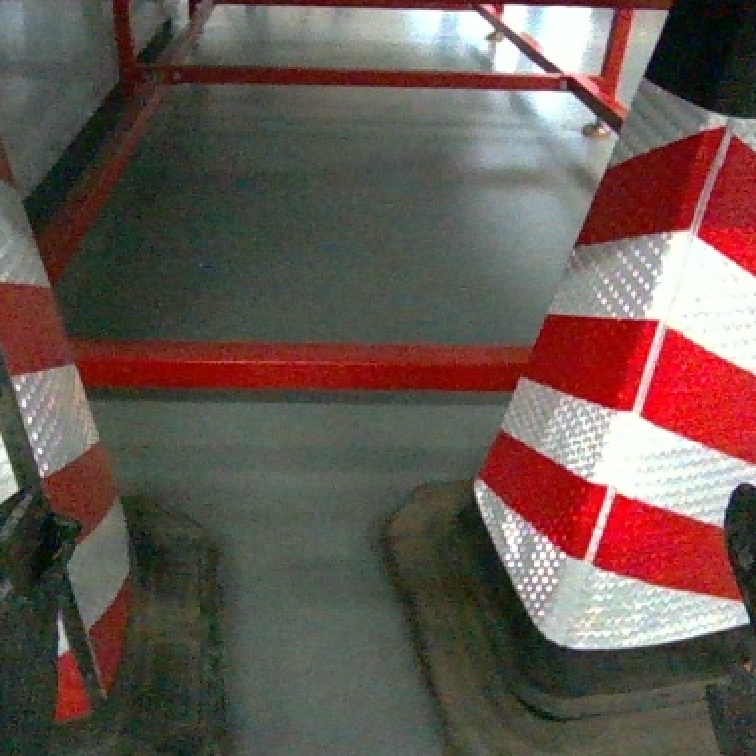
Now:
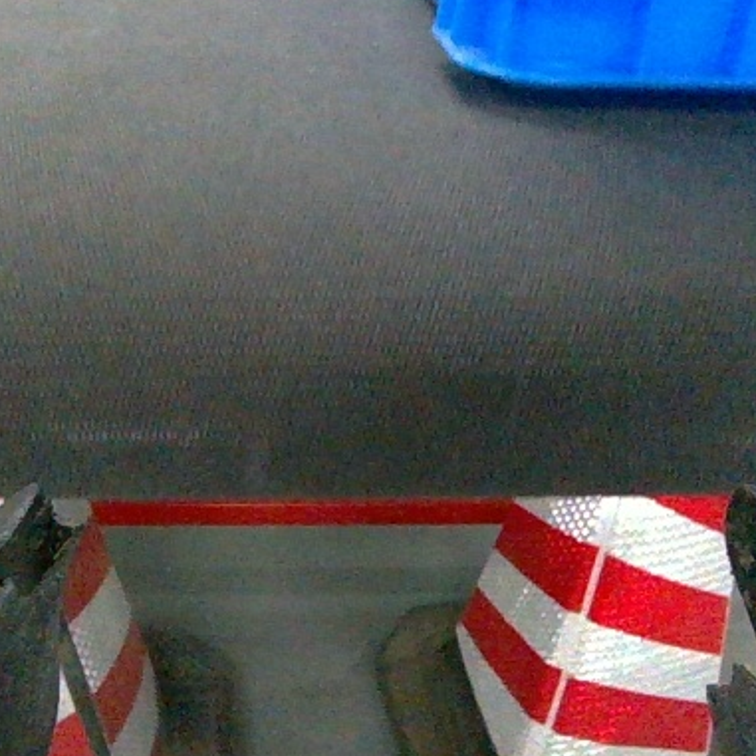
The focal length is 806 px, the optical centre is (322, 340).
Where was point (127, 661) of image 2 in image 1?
[91, 477]
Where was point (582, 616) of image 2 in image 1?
[634, 413]
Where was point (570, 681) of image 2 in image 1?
[617, 500]
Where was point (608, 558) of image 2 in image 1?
[668, 334]
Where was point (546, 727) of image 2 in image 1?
[586, 562]
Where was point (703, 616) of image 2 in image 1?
out of view
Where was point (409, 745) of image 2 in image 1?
[420, 613]
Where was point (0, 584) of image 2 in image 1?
on the gripper
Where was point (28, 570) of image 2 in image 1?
on the gripper
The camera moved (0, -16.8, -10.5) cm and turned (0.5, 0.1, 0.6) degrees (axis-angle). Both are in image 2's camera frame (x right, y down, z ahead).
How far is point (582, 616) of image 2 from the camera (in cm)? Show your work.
Same point in image 1: (634, 413)
Lens distortion: small
Corrected for the turn = (634, 413) rotated by (-0.5, -0.1, -0.6) degrees = (633, 417)
Parallax in y = 417 - 616 = -199 px
Pixels from centre = 417 - 340 = 77 px
Depth = (focal length * move down - pixels from centre * move ahead) / parallax = (806 * (-16.8) - 77 * (-10.5)) / (-199) = (-13540.8 - (-808.5)) / (-199) = -12732.3 / (-199) = 64.0 cm
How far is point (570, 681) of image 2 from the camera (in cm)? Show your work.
Same point in image 1: (617, 500)
Lens distortion: small
Corrected for the turn = (617, 500) rotated by (-0.5, -0.1, -0.6) degrees = (618, 504)
Parallax in y = 504 - 681 = -177 px
Pixels from centre = 504 - 340 = 164 px
Depth = (focal length * move down - pixels from centre * move ahead) / parallax = (806 * (-16.8) - 164 * (-10.5)) / (-177) = (-13540.8 - (-1722)) / (-177) = -11818.8 / (-177) = 66.8 cm
